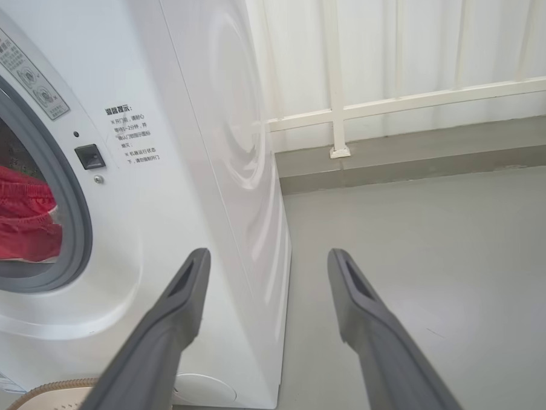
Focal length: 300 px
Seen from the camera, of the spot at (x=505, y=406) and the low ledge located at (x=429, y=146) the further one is the low ledge located at (x=429, y=146).
